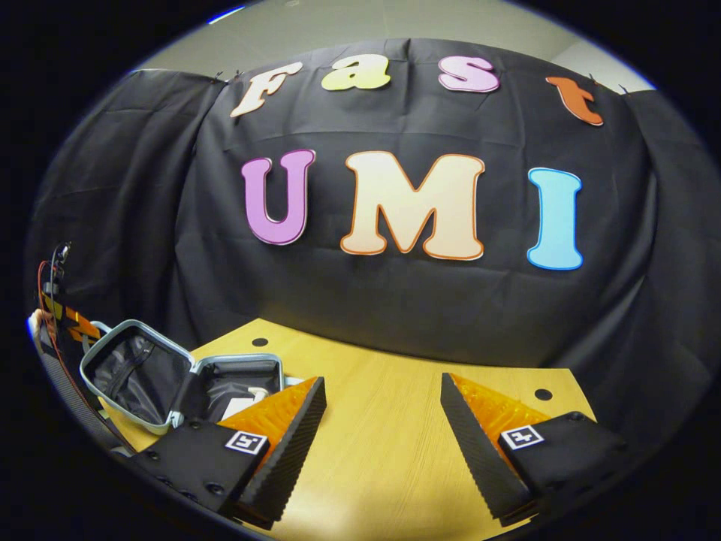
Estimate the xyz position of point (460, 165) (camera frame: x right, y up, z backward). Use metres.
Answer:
(0.258, 0.320, -0.537)

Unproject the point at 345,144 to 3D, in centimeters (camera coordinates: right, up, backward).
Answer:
(-5.5, 42.9, -62.7)

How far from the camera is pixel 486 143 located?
0.510 m

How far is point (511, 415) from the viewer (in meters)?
0.077

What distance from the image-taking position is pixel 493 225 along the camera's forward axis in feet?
1.722

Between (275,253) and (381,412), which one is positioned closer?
(381,412)

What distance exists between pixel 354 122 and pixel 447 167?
1.108 ft

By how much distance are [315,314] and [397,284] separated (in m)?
0.296

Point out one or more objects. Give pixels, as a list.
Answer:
- lid [131, 376]

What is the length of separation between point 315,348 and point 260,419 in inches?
26.08

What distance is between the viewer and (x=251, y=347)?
0.692 meters

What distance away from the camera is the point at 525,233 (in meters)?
0.497

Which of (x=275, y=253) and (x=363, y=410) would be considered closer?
(x=363, y=410)

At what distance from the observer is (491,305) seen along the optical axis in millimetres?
549

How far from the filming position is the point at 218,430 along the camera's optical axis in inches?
2.64

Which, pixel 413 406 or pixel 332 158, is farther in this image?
pixel 332 158

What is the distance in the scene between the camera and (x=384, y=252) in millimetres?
615

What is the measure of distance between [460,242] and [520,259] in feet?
0.554
